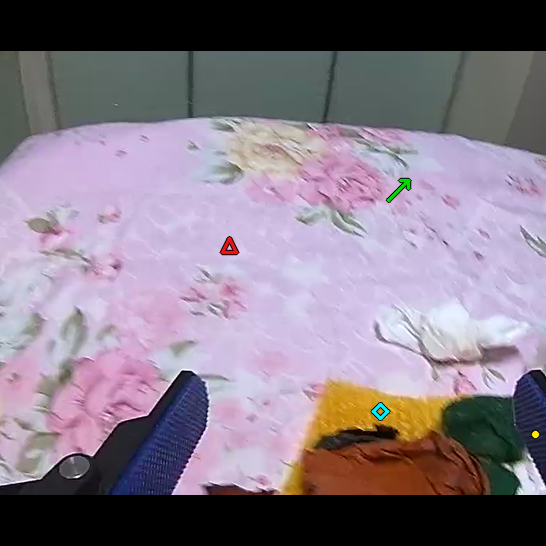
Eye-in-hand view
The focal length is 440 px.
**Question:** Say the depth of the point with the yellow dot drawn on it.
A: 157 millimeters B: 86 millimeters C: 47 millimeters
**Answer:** B: 86 millimeters

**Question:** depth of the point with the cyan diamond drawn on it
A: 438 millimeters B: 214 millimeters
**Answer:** B: 214 millimeters

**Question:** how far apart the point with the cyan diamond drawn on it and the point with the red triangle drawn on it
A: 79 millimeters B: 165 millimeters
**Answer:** B: 165 millimeters

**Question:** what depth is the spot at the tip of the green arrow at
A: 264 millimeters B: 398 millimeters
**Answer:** B: 398 millimeters

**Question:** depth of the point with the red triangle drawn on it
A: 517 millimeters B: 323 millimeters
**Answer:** B: 323 millimeters

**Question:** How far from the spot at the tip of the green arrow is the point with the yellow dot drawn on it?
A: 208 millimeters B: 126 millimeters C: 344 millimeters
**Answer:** C: 344 millimeters

